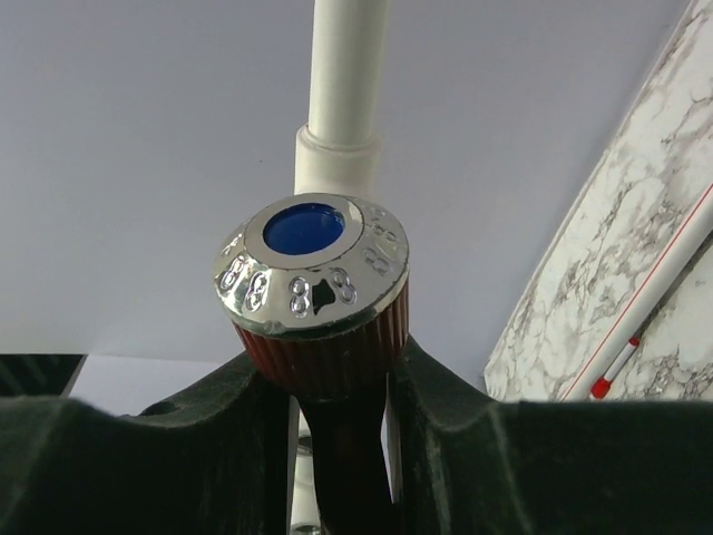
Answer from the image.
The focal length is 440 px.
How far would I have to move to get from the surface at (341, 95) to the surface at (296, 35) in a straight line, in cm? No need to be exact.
~43 centimeters
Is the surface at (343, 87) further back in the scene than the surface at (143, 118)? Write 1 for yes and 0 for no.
0
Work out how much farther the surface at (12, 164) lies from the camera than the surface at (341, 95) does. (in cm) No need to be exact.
~47 centimeters
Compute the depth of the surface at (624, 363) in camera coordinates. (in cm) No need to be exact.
~54 centimeters
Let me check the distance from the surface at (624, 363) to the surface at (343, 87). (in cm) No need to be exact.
~55 centimeters
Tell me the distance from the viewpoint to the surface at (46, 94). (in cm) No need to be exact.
~55 centimeters
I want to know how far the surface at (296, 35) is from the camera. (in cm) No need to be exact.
~52 centimeters
